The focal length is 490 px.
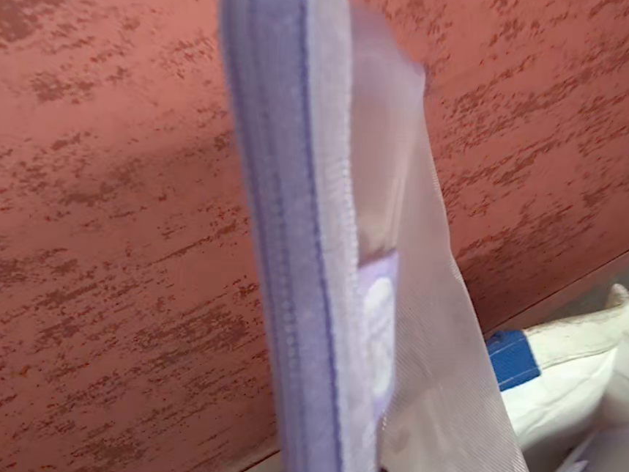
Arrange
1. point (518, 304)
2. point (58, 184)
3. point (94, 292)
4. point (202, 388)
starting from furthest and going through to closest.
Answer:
1. point (518, 304)
2. point (202, 388)
3. point (94, 292)
4. point (58, 184)

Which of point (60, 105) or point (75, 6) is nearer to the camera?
point (75, 6)

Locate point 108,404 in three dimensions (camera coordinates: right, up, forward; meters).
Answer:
(-0.157, -0.121, 0.403)

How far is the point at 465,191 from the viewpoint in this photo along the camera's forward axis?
41.3cm

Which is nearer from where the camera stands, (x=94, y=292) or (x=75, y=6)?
(x=75, y=6)

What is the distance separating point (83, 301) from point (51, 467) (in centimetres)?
16.7

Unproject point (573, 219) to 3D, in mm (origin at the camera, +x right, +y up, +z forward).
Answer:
(277, 17, 501)

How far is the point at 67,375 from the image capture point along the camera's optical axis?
37.1 cm

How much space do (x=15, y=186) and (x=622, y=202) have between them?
0.560 metres

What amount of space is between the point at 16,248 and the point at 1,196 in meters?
0.033

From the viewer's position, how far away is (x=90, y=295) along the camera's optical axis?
33.8 centimetres

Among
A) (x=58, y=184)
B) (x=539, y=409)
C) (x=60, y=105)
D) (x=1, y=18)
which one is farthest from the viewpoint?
(x=539, y=409)

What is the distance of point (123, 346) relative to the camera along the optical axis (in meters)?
0.374

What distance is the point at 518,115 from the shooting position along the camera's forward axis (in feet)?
1.267

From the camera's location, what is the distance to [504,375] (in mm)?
296

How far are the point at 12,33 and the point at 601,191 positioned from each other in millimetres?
513

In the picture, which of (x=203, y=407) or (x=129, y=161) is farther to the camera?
(x=203, y=407)

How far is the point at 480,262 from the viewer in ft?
1.582

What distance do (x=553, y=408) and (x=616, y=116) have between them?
272 millimetres

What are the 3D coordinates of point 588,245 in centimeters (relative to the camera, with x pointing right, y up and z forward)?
(31.8, -0.9, 54.4)

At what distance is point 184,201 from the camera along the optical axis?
32.1 centimetres

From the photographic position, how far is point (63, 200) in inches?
11.57

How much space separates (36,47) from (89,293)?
151 millimetres
